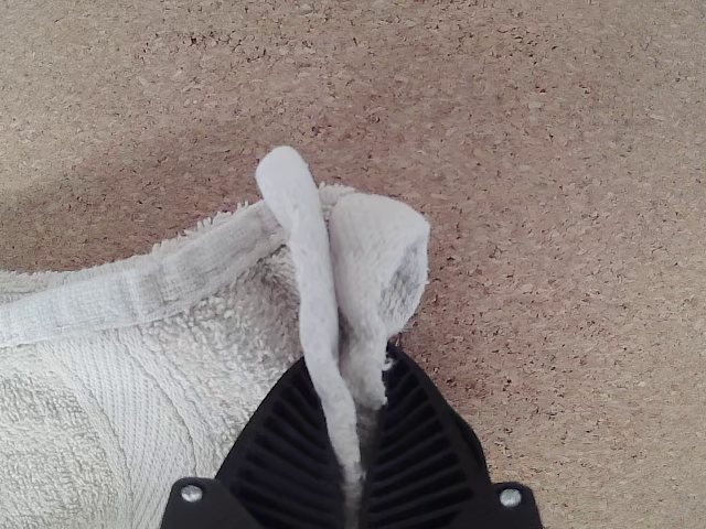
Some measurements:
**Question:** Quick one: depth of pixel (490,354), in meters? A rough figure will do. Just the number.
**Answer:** 0.13

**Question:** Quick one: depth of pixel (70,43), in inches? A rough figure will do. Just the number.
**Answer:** 5

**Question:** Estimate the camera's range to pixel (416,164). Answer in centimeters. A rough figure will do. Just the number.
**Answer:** 12

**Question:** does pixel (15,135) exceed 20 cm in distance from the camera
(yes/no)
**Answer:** no

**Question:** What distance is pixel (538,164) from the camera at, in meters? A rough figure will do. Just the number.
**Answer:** 0.12

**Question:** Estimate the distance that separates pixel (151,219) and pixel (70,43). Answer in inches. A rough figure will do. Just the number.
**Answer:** 2

